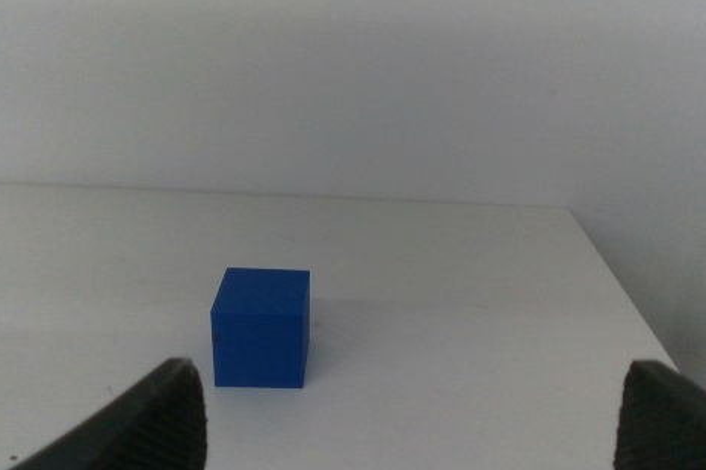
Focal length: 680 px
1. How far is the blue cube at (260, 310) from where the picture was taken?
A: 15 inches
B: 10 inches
A: 15 inches
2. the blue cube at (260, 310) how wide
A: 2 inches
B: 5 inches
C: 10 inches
A: 2 inches
